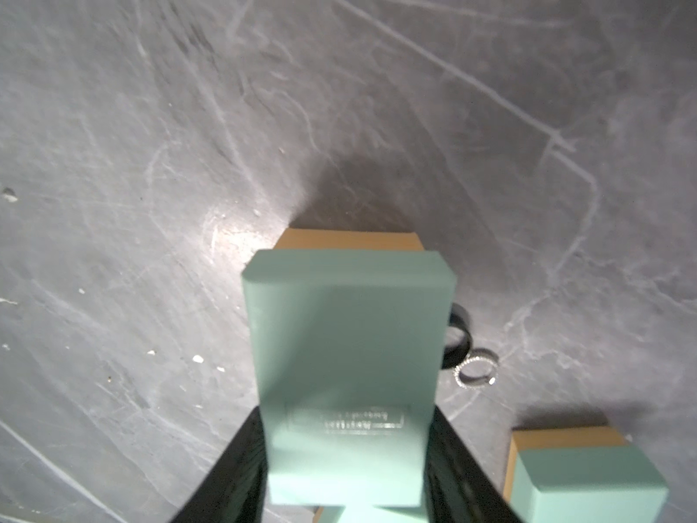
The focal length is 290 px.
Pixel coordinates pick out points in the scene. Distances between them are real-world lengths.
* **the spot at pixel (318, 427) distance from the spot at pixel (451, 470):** 3.5 centimetres
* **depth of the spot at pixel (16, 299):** 12.3 centimetres
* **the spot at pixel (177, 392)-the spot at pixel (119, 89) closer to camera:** The spot at pixel (119, 89)
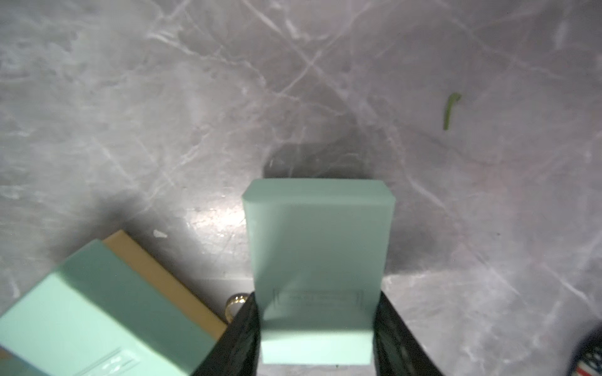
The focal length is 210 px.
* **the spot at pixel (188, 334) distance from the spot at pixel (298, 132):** 9.8 centimetres
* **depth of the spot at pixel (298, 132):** 8.4 centimetres
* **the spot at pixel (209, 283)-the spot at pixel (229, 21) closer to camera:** The spot at pixel (229, 21)
